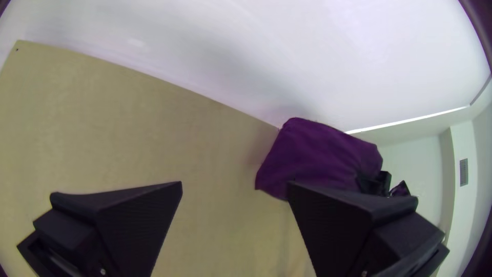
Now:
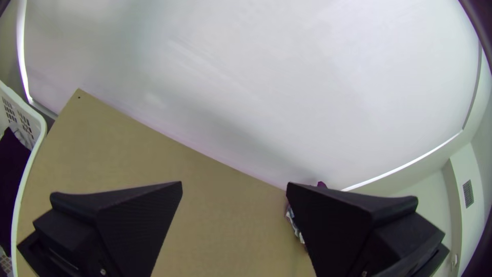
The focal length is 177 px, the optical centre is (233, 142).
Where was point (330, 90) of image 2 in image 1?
out of view
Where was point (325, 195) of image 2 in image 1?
on the gripper
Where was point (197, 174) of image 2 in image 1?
[161, 110]
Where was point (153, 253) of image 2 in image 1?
on the gripper
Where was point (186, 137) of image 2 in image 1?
[148, 63]
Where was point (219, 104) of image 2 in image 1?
[187, 10]
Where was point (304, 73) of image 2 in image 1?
out of view
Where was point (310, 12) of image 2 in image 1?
out of view
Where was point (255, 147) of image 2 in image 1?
[242, 71]
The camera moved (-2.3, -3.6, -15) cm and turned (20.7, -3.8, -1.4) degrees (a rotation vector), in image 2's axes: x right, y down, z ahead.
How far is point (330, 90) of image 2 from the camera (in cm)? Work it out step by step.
Same point in image 1: out of view, so can't triangulate
Depth ≈ 40.2 cm
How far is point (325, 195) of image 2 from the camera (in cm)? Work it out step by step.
Same point in image 1: it moves with the camera, so can't triangulate
Depth ≈ 6.8 cm
